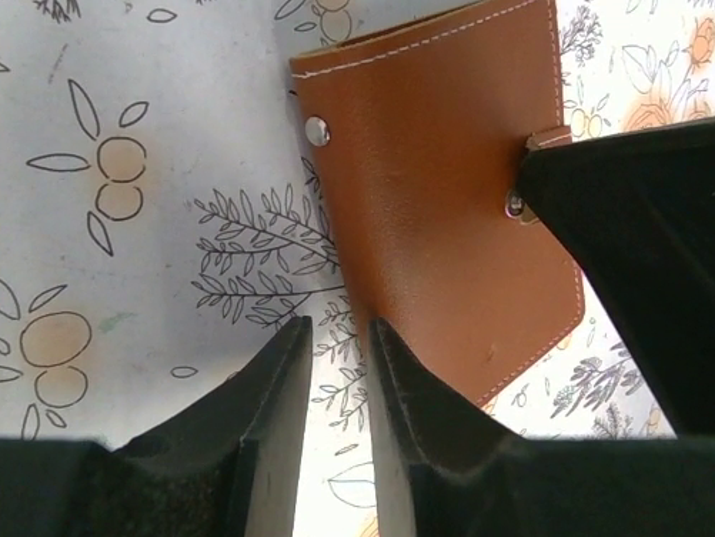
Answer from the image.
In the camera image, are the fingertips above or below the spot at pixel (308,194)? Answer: below
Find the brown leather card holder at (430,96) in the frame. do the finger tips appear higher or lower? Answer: lower
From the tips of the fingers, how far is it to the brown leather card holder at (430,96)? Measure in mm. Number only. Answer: 59
